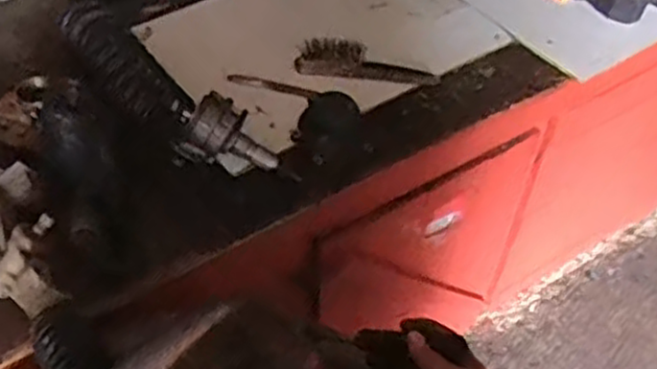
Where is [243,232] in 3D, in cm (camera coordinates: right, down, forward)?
(-10.9, 6.1, 94.4)

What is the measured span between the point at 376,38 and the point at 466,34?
15.0cm

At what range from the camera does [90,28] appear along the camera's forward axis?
1.026 meters

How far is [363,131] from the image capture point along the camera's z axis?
102.6 centimetres

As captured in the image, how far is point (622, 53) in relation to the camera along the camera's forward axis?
131.1cm

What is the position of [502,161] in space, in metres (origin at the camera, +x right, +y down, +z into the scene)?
(0.286, -0.037, 1.243)

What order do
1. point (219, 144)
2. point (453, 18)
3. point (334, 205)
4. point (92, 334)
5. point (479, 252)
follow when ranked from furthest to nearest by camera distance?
point (479, 252) > point (453, 18) > point (334, 205) > point (219, 144) > point (92, 334)

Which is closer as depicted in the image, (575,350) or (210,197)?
(210,197)

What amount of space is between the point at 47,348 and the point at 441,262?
2.401ft

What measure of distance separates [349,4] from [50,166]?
60.1 centimetres

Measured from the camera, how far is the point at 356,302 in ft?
3.540

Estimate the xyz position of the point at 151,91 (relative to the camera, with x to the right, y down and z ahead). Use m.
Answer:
(-0.246, -0.128, 1.042)

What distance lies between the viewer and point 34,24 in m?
1.126

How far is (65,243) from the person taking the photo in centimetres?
80.8

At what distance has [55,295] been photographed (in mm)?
756

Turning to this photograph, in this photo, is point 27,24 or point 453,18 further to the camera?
point 453,18

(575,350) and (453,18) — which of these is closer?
(453,18)

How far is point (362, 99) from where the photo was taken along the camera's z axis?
1.104 metres

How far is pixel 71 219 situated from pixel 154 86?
28.9 centimetres

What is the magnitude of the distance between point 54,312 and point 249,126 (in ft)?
1.276

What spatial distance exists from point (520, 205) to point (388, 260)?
1.377 feet

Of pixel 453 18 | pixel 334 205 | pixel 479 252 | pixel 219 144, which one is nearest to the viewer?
pixel 219 144

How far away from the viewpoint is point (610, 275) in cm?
169.3
